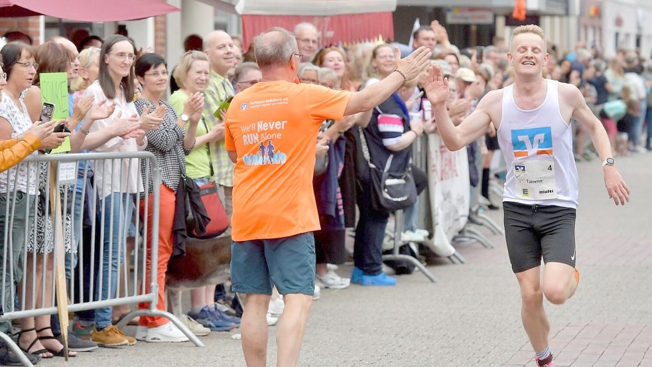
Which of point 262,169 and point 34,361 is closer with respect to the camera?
point 262,169

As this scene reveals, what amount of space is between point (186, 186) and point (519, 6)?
19407 millimetres

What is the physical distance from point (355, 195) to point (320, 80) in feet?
5.30

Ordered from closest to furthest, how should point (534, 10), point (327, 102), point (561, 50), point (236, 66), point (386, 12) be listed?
point (327, 102), point (236, 66), point (386, 12), point (534, 10), point (561, 50)

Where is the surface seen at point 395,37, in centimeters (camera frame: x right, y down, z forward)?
(174, -365, 5609)

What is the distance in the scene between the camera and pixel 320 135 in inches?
682

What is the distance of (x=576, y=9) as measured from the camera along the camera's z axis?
6687 cm

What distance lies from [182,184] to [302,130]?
13.4ft

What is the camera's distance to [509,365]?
1330cm

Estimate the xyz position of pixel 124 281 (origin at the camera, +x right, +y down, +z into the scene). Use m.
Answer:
(-1.30, 0.63, 14.43)

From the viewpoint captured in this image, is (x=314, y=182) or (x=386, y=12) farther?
(x=386, y=12)

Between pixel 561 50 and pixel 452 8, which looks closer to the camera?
pixel 452 8

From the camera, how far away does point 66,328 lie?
13461 mm

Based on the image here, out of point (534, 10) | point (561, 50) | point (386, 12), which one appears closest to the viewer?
point (386, 12)

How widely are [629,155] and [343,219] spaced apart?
31009 millimetres

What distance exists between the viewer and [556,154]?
1220 centimetres

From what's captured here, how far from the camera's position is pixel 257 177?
11008 millimetres

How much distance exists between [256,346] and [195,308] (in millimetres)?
4973

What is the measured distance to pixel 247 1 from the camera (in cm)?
1903

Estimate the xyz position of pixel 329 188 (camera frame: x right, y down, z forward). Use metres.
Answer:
(0.03, 0.04, 18.09)

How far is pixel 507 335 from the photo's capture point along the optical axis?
49.6 ft

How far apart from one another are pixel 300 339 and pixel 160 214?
402 centimetres

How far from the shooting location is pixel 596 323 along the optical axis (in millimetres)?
15914
